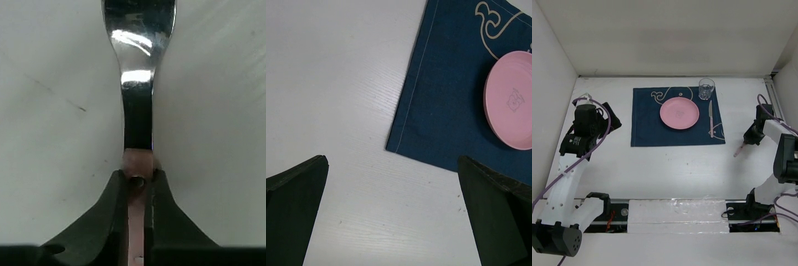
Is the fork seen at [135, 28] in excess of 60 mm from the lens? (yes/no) Yes.
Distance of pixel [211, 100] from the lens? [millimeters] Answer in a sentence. In camera coordinates, pixel [211, 100] has a depth of 130 mm.
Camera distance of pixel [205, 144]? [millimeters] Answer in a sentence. The distance from the camera to pixel [205, 144] is 139 mm.
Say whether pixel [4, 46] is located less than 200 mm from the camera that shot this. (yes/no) Yes.
